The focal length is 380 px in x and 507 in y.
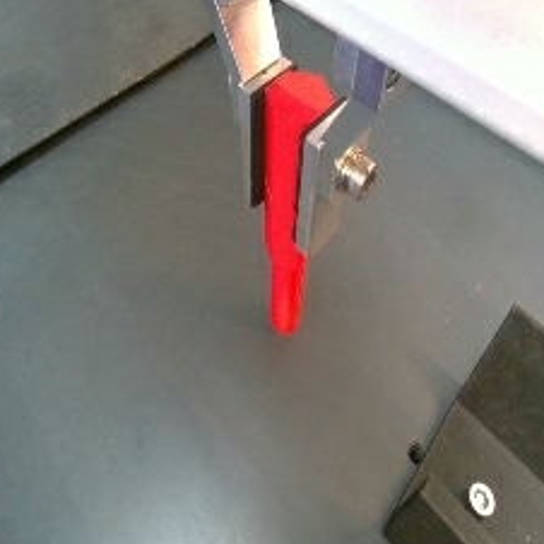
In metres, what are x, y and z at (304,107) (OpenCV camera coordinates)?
(0.011, -0.040, 0.124)

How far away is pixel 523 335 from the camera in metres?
0.16

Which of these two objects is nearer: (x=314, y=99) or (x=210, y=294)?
(x=314, y=99)

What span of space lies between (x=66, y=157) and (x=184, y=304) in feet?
0.44

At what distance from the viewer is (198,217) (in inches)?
9.24

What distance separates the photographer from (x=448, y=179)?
0.832ft

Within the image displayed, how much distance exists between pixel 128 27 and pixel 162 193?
117 mm

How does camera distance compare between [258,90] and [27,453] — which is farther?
[27,453]

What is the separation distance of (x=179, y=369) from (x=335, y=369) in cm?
7.8

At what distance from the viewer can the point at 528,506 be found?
0.15 metres

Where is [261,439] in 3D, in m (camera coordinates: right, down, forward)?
(-0.005, 0.058, 0.171)

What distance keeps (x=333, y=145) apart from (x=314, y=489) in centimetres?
10.9

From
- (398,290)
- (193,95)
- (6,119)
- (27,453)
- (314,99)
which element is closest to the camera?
(314,99)

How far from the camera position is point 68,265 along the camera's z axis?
21.6 cm

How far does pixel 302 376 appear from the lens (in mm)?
186

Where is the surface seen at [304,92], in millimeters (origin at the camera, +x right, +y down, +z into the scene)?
(11, -46, 129)

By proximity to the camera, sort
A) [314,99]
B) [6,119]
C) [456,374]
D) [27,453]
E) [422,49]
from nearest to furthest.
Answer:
[422,49]
[314,99]
[27,453]
[456,374]
[6,119]

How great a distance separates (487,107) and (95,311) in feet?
0.64

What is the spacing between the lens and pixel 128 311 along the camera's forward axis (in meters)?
0.20

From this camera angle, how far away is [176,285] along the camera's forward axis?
0.21 metres

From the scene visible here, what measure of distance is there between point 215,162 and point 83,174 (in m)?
0.09

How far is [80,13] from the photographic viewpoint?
26.8 cm

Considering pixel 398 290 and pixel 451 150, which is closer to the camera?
pixel 398 290
